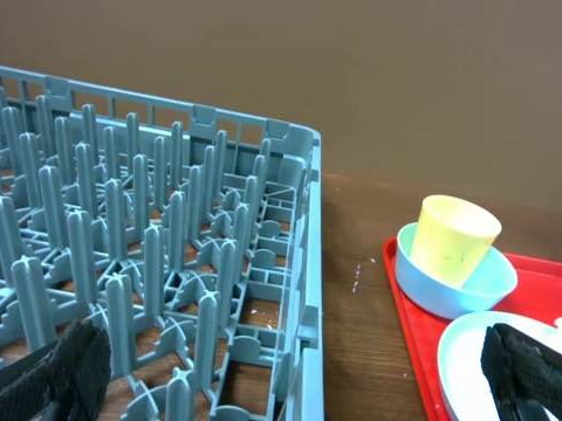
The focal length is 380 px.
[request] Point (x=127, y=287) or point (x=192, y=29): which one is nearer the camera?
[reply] Point (x=127, y=287)
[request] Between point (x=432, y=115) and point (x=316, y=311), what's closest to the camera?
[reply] Point (x=316, y=311)
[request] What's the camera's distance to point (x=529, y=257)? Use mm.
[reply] 465 mm
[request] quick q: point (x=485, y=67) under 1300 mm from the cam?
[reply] Yes
